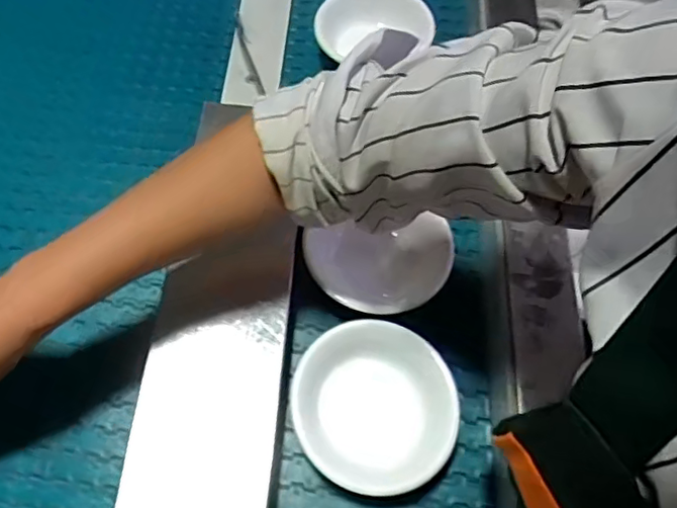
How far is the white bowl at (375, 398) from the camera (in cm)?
43.8
